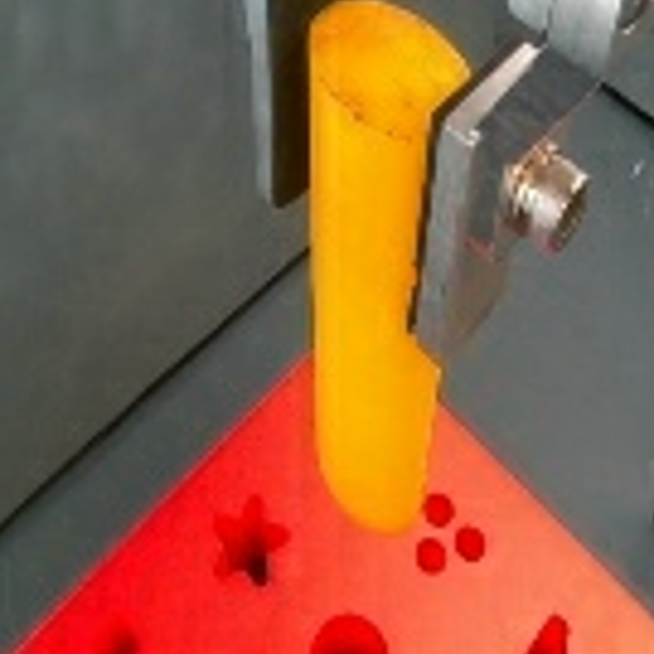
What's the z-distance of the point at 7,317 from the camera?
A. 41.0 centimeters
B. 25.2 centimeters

A.

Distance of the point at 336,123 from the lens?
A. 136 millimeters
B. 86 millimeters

A.

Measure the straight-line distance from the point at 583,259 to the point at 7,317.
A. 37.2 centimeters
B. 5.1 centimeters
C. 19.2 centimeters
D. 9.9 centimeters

A.

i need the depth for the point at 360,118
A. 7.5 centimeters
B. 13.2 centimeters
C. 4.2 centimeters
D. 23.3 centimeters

B.

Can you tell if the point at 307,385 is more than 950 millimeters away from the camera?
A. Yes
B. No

B.

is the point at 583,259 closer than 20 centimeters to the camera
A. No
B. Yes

A.

